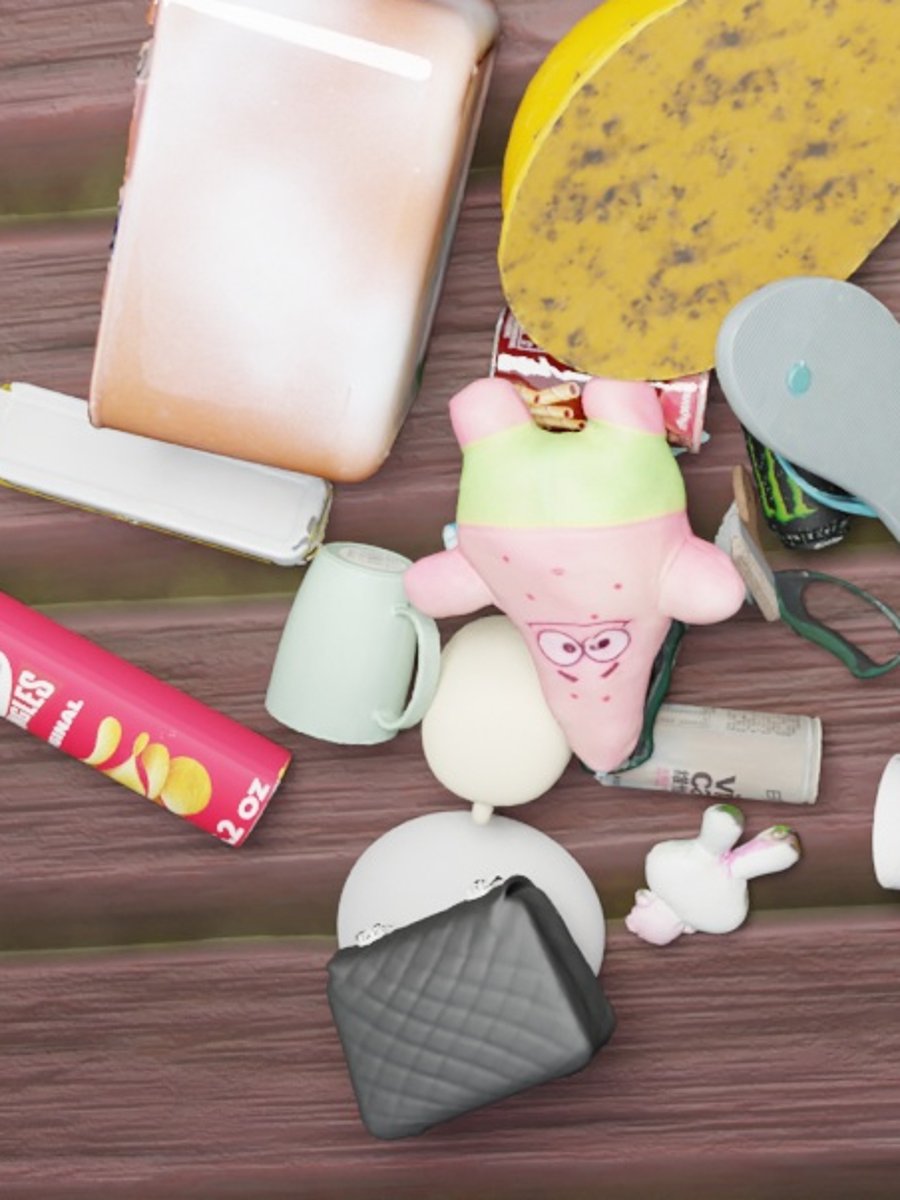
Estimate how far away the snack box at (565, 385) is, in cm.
103.4
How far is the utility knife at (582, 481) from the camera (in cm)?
109.0
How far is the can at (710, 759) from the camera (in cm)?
112.2
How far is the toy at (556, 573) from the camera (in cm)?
100.7
